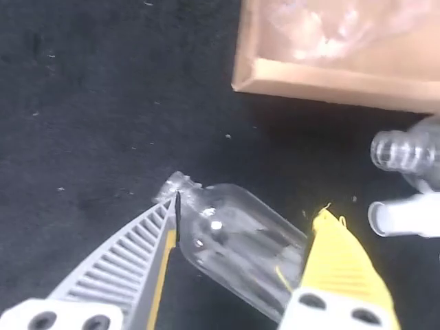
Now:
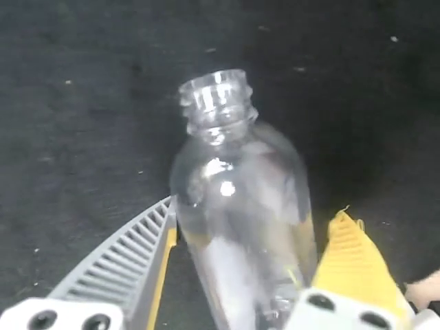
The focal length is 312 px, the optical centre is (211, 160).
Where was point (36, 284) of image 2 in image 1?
out of view
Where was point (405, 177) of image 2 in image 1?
hidden
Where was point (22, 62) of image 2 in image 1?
out of view
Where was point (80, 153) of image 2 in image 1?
out of view
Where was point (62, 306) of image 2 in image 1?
on the gripper
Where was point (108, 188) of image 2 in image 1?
out of view
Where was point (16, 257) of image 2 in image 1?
out of view
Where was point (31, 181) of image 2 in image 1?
out of view
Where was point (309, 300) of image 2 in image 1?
on the gripper
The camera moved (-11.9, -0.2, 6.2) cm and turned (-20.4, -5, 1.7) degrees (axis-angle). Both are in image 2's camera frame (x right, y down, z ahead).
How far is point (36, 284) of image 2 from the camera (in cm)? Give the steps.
Match in image 1: out of view, so can't triangulate
Estimated depth: about 14.7 cm
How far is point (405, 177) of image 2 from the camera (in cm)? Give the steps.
Match in image 1: hidden, so can't triangulate
Estimated depth: about 12.1 cm
